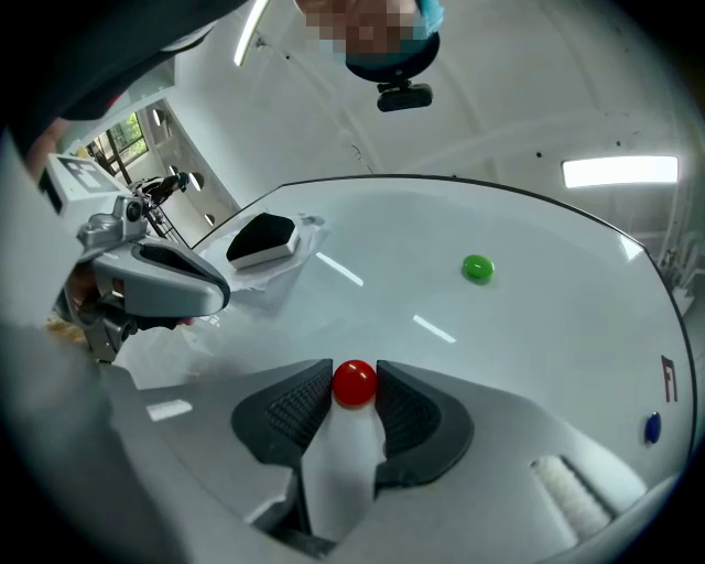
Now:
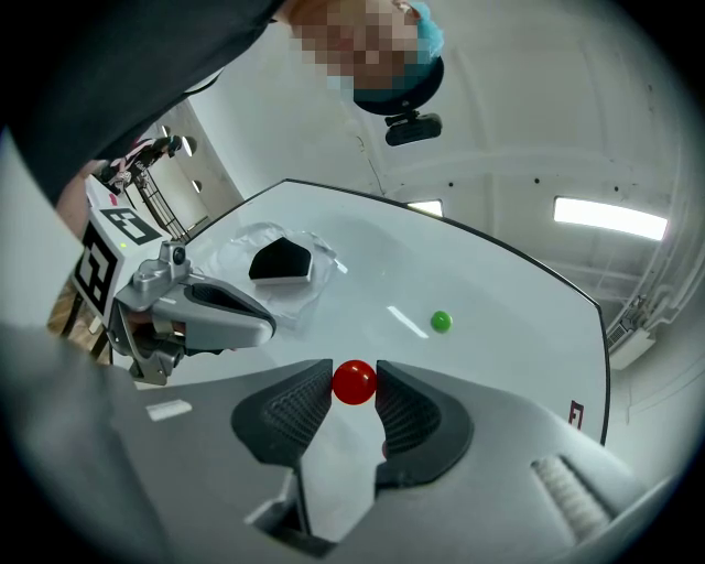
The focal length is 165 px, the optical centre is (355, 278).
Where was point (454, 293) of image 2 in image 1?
[484, 237]
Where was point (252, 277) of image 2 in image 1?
[230, 258]
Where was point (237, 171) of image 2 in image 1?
[243, 197]
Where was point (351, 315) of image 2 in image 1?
[344, 279]
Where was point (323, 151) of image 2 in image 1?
[322, 166]
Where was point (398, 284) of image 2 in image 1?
[405, 237]
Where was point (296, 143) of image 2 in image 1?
[296, 163]
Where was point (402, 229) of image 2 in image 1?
[403, 191]
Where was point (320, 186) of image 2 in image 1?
[314, 181]
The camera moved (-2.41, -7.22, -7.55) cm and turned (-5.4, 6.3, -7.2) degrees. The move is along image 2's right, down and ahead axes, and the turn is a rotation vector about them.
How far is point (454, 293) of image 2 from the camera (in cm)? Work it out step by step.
Same point in image 1: (484, 237)
Lens distortion: too large to triangulate
Depth ≈ 25.4 cm
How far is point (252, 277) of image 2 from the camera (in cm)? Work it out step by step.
Same point in image 1: (230, 258)
Lens distortion: too large to triangulate
Depth ≈ 26.5 cm
